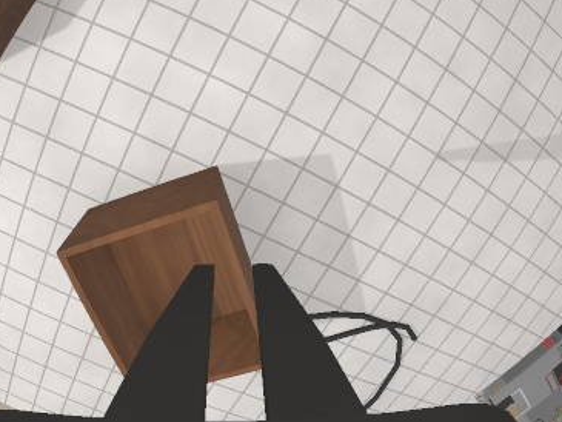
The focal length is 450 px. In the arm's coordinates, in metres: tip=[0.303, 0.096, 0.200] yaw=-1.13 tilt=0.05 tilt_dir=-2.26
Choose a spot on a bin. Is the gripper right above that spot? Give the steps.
Bin: at (160, 264)
Where the gripper would land: (227, 174)
Offset right in the picture ≈ -0.042 m
Offset up in the picture ≈ -0.056 m
Picture right, in the arm's axes = (cos(yaw), sin(yaw)) = (cos(-1.13), sin(-1.13)) = (0.427, -0.904)
Picture up, in the arm's axes = (-sin(yaw), cos(yaw)) = (0.904, 0.427)
Move = offset right × picture right + offset up × picture up = -0.042 × (0.427, -0.904) + (-0.056) × (0.904, 0.427) = (-0.069, 0.014) m
Goal = tip + move = (0.303, 0.096) + (-0.069, 0.014) = (0.234, 0.110) m
Length of the move = √((-0.069)² + 0.014²) = 0.070 m
Lined up (within 0.02 m)? 0.070 ≥ 0.02, so no
